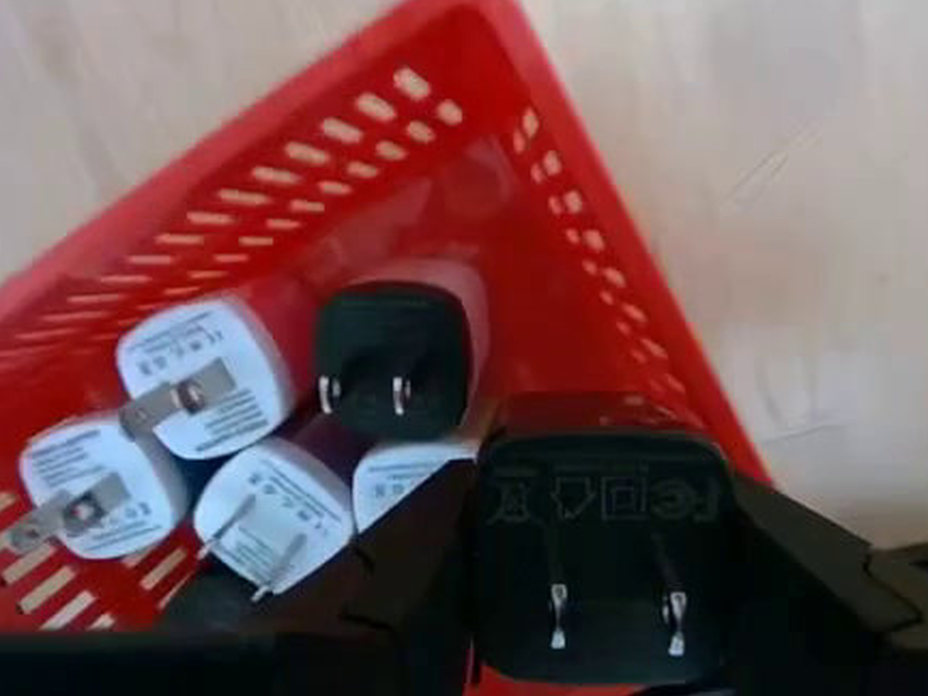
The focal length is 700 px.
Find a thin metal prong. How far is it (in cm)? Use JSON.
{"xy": [185, 396], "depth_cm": 13.1}
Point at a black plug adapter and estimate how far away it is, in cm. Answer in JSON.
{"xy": [606, 527], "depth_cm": 8.3}
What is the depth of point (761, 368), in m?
0.160
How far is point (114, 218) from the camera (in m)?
0.108
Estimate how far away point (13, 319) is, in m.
0.115
